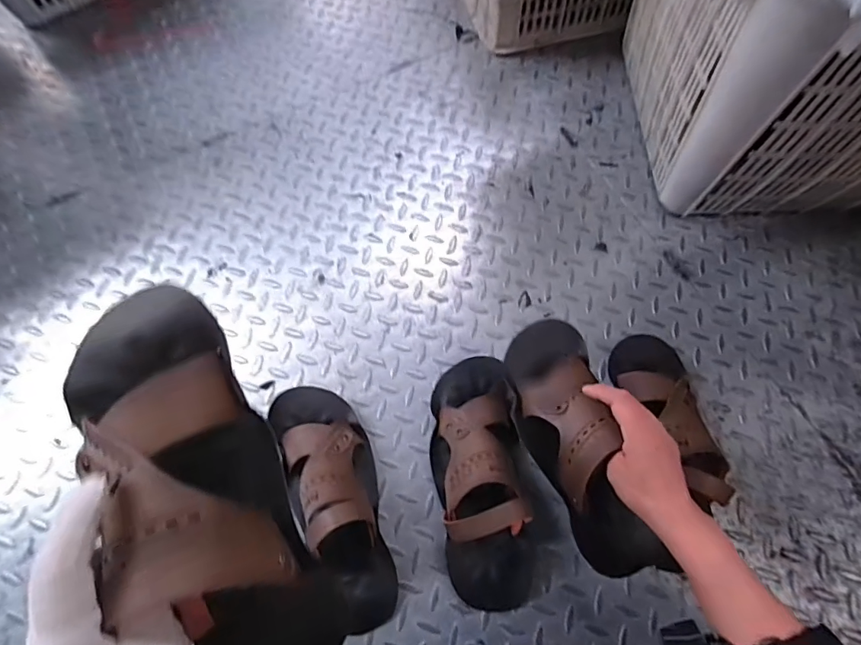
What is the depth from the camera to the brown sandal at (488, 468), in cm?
56.8
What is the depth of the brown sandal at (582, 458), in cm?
47.9
